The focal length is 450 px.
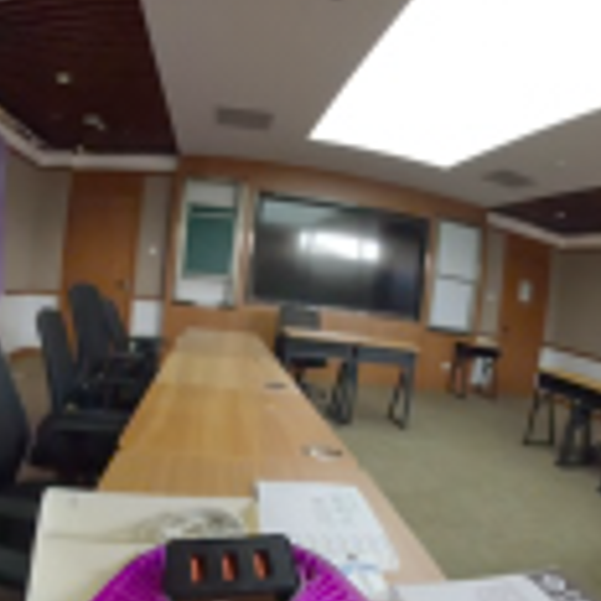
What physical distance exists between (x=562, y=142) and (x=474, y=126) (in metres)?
0.773

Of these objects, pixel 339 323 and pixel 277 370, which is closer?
pixel 277 370

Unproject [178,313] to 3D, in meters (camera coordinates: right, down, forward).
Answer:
(-1.399, 0.130, 5.132)

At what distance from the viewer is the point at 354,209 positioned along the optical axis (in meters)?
5.520

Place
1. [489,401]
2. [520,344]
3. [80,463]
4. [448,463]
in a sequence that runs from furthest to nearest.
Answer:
1. [520,344]
2. [489,401]
3. [448,463]
4. [80,463]

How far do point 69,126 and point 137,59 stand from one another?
177.5 cm

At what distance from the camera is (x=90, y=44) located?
7.816ft

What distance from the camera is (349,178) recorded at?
549.5 centimetres

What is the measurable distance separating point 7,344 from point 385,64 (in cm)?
429.3

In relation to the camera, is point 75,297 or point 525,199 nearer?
point 75,297

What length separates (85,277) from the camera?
4.977 metres

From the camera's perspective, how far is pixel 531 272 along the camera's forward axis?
623.0 centimetres

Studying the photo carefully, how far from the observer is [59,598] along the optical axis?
0.283 m

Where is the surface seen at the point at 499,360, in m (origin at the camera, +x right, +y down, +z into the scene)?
(2.936, 0.757, 6.134)

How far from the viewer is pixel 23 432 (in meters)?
1.108

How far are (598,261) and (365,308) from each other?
359.6cm

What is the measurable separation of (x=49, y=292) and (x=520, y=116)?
5.068 metres

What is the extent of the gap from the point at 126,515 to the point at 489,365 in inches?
249.37

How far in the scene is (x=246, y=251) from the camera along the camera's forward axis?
206.93 inches

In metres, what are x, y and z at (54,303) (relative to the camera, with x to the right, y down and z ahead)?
(-2.833, -0.048, 4.739)

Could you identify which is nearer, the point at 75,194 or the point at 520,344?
the point at 75,194

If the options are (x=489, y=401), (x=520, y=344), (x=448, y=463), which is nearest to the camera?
(x=448, y=463)

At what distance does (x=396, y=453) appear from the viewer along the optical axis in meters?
3.160
